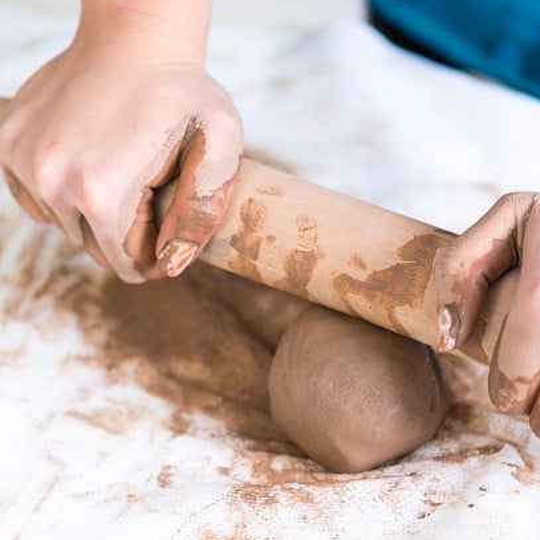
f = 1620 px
**Find the true width of the lump of wet clay at x=354, y=390. Measure in centimetres.**
7.5 cm

